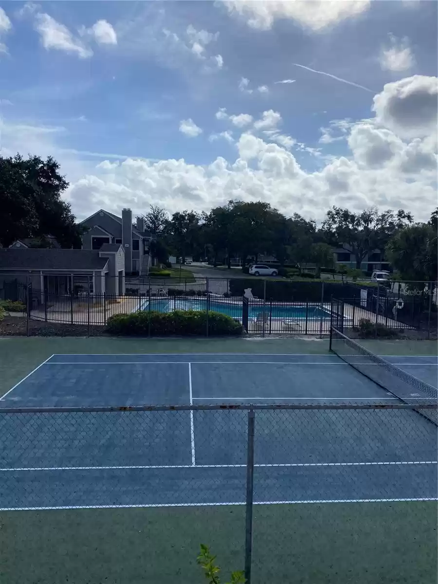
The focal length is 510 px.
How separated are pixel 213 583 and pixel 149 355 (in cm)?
1389

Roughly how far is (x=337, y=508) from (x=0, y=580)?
4.27 meters

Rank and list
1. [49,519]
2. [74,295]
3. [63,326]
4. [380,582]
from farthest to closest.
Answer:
1. [74,295]
2. [63,326]
3. [49,519]
4. [380,582]

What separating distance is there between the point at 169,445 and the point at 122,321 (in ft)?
39.8

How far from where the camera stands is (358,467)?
8.40 m

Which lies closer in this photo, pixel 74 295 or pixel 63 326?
pixel 63 326

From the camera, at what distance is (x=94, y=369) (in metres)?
15.0

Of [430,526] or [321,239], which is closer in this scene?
[430,526]

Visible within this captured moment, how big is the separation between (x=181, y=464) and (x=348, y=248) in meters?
74.0

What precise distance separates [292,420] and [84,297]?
16.3 meters

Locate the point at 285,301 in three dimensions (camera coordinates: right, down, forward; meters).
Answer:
(3.66, 0.55, 27.86)

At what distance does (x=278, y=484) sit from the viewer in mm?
7770

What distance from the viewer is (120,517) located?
6.62m

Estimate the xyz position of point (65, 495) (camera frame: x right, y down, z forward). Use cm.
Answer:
(-218, 290, 721)

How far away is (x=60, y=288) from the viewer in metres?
33.5

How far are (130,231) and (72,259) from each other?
1749 cm

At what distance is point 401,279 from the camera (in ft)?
91.6

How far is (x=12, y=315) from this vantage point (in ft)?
82.8

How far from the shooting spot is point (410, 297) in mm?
24688

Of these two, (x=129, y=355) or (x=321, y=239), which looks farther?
(x=321, y=239)

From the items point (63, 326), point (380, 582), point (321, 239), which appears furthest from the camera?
point (321, 239)

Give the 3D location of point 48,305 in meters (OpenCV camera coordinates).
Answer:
(-9.42, 0.74, 27.91)

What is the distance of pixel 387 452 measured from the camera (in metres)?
8.97
